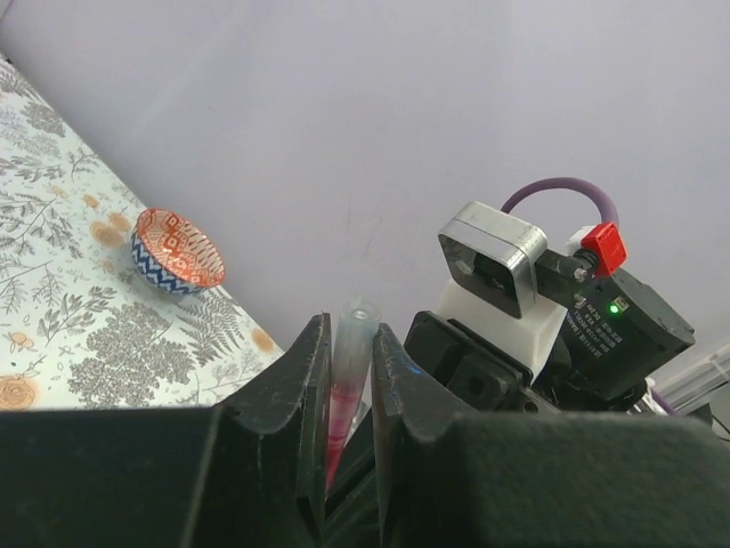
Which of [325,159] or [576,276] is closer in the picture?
[576,276]

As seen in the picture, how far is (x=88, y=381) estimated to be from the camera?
37.1 cm

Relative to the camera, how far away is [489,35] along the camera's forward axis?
55.5 centimetres

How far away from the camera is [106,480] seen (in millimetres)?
31

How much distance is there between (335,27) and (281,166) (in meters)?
0.194

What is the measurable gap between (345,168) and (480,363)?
0.471 metres

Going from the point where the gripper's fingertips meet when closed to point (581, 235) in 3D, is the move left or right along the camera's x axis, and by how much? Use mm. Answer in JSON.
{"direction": "right", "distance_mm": 92}

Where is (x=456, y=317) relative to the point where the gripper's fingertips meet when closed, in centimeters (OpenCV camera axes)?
(5.2, 0.2, 7.7)

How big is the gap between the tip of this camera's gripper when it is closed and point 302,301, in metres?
0.538

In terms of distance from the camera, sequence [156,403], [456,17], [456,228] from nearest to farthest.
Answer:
[456,228] → [156,403] → [456,17]

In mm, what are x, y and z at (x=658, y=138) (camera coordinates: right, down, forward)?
(377, -174, 551)

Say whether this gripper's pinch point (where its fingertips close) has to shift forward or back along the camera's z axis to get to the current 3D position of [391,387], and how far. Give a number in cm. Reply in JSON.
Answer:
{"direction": "back", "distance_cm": 6.0}

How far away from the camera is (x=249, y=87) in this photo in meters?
0.618

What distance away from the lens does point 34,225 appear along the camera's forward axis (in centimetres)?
43.4

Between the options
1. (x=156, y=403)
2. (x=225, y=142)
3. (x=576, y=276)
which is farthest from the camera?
(x=225, y=142)

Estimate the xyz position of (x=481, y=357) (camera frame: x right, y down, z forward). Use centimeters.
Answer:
(5.7, 3.6, 20.4)

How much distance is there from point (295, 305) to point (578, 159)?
1.442 ft

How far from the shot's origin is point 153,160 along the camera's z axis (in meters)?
0.662

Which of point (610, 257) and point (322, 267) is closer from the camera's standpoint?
point (610, 257)

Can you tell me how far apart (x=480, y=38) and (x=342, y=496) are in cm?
56.3

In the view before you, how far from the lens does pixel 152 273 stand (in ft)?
1.593

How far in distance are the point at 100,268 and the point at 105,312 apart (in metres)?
0.058

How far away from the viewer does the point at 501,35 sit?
1.814 feet

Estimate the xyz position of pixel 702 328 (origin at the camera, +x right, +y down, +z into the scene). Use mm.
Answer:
(476, 69, 607)

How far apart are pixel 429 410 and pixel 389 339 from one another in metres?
0.046

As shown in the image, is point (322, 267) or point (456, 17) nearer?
point (456, 17)

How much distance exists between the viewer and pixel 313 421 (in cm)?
7.8
